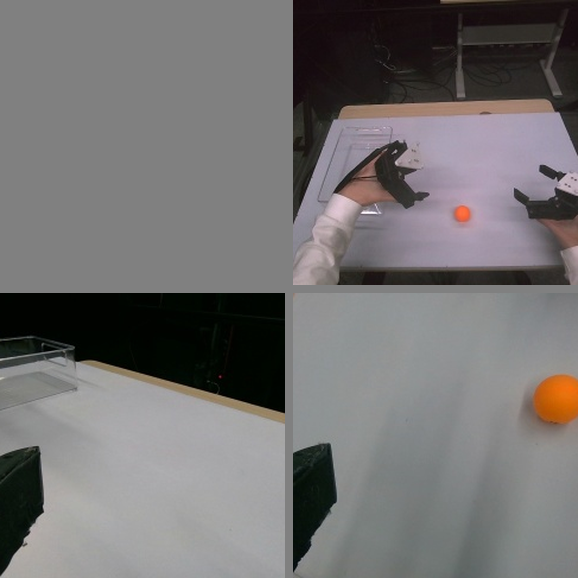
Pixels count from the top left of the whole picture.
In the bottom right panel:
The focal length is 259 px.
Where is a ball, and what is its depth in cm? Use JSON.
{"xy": [559, 399], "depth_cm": 19.7}
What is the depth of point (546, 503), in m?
0.209
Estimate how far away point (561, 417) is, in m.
0.202
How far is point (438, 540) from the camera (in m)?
0.221
